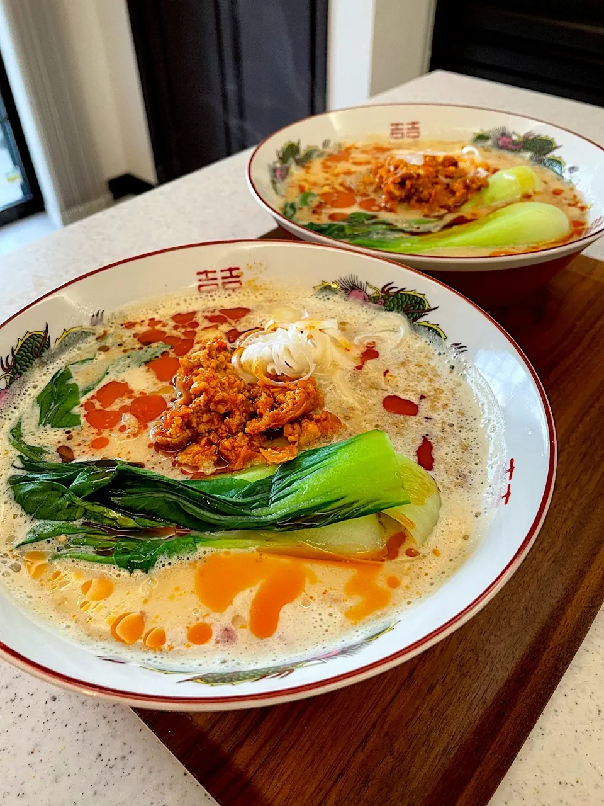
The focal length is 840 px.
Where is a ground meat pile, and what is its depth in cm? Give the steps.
Pixel: (238, 416)
Endpoints: (163, 413), (341, 422)
Size in the image = sqrt((341 - 163)**2 + (422 - 413)**2) = 178 px
Actual size ~ 7.1 cm
Depth = focal length * actual size / size in the image = 840 * 7.1 / 178 = 33.5 cm
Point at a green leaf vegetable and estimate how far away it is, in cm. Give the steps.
Pixel: (228, 504)
Endpoints: (31, 514), (437, 498)
Size in the image = sqrt((437 - 31)**2 + (514 - 498)**2) = 406 px
Actual size ~ 14.7 cm
Depth = focal length * actual size / size in the image = 840 * 14.7 / 406 = 30.4 cm
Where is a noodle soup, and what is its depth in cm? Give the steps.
Pixel: (431, 198)
Endpoints: (282, 186), (586, 210)
Size in the image = sqrt((586 - 282)**2 + (210 - 186)**2) = 305 px
Actual size ~ 17.1 cm
Depth = focal length * actual size / size in the image = 840 * 17.1 / 305 = 47.1 cm
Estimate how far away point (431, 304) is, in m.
0.37
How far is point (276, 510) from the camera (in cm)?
30.0
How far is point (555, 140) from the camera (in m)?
0.50
